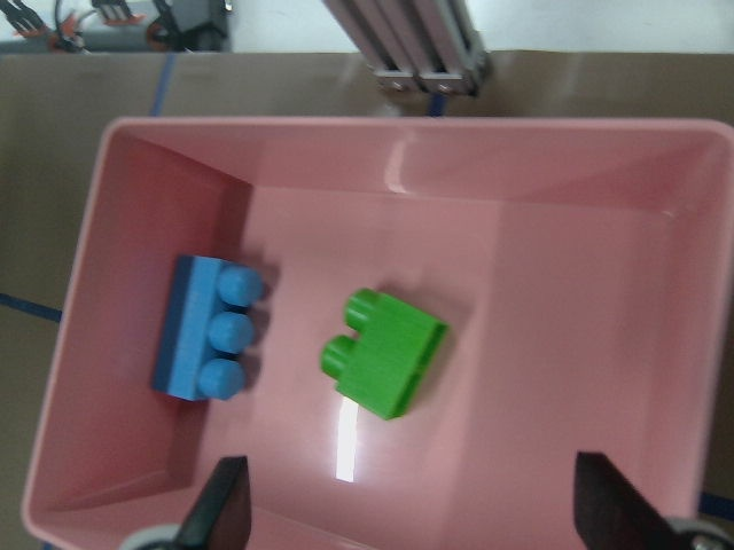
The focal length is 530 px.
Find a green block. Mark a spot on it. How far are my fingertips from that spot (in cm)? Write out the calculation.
Where the fingertips would meet: pixel (408, 466), depth ≈ 16.0 cm
Green block: pixel (383, 351), depth ≈ 30.2 cm
Ahead = object depth - fingertip depth = 30.2 - 16.0 = 14.2 cm
Right of the fingertips ≈ -0.4 cm
Down from the fingertips ≈ -1.4 cm
Distance = sqrt(ahead^2 + right^2 + down^2) = sqrt(14.2^2 + (-0.4)^2 + (-1.4)^2) = 14.3 cm
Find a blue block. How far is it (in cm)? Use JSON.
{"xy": [208, 331], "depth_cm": 35.4}
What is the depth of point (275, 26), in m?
0.502
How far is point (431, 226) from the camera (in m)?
0.336
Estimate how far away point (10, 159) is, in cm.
51.3
